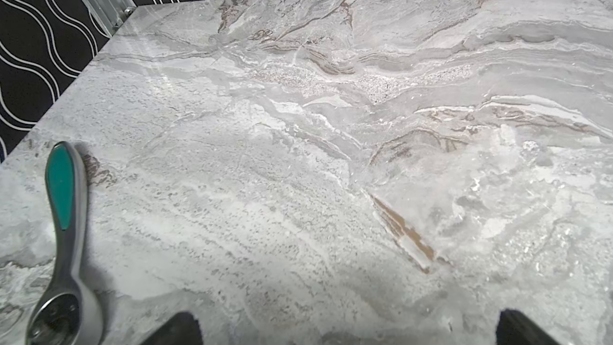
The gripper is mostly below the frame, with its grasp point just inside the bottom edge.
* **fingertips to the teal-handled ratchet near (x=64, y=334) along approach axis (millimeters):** 30
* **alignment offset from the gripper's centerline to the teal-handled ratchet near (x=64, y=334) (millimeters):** 129 to the left and 45 down
